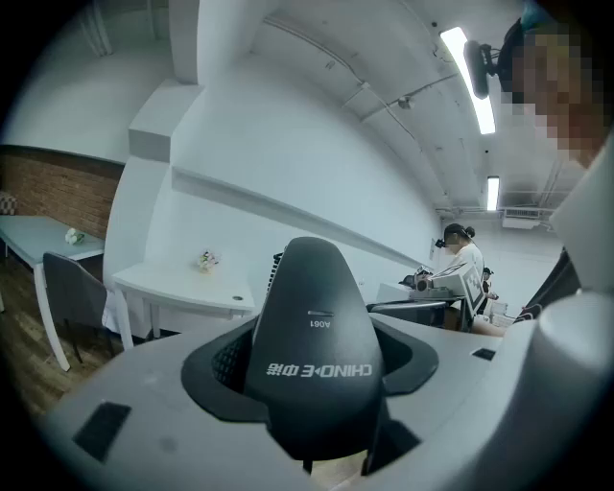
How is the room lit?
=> The room is lit by bright white tube-like lights on the ceiling.
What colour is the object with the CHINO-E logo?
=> The object with the logo is black.
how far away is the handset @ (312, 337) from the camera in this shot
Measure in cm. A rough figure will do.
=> About 7 centimeters
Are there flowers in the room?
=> Yes, on the tables.
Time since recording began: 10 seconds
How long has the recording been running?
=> The recording has been running for 10 seconds.
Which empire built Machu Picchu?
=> Machu Picchu was built by the Inca Empire.
